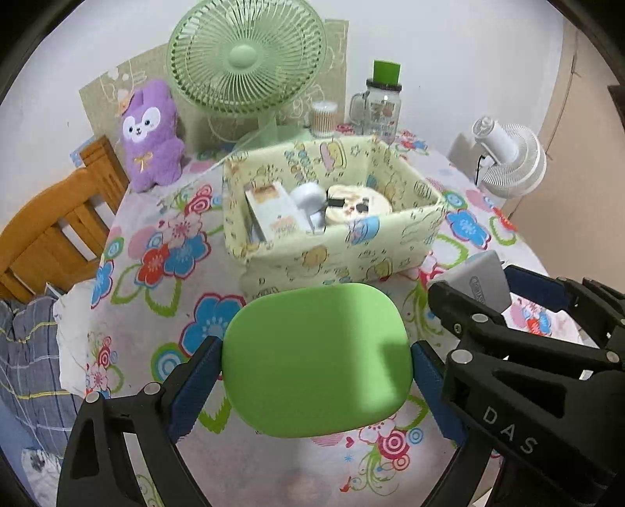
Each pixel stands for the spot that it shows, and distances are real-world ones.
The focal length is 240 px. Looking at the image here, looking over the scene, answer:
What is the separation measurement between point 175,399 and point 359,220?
16.0cm

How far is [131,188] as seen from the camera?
0.40 m

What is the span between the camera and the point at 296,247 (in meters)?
0.17

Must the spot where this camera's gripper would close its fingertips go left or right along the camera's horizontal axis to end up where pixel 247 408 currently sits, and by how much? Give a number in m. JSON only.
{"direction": "left", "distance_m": 0.031}

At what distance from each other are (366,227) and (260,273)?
87mm

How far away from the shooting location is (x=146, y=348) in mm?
213

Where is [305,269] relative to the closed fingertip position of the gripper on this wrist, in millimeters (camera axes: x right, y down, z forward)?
(-8, -37, 63)

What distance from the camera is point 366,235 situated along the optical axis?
7.14 inches

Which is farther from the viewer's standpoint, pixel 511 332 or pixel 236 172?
pixel 236 172

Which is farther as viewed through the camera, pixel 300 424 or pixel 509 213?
pixel 509 213

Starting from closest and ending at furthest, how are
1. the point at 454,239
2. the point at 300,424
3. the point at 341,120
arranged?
the point at 300,424 → the point at 454,239 → the point at 341,120

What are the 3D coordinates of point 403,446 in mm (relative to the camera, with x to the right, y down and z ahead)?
(80, 158, 165)

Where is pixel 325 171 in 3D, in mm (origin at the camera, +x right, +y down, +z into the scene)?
(13, -130, 289)

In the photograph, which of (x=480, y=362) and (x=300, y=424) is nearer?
(x=480, y=362)

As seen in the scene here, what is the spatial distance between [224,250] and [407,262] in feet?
0.72

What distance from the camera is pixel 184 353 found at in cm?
21.5

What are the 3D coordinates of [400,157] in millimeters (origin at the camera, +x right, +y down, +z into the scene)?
(96, -132, 239)

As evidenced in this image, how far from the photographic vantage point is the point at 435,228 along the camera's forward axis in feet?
0.69

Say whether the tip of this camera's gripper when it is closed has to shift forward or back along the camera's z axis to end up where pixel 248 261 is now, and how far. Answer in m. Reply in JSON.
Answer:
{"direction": "forward", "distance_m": 0.030}

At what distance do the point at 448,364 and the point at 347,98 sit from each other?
60.8cm

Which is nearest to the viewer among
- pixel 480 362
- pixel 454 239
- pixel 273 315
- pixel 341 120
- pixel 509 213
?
pixel 480 362

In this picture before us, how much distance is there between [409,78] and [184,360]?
0.76 metres

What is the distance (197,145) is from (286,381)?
0.55m

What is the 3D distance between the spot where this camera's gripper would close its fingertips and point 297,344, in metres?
0.03

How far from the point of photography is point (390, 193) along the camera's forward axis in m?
0.27

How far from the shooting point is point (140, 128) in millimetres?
292

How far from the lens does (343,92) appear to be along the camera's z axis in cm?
45.0
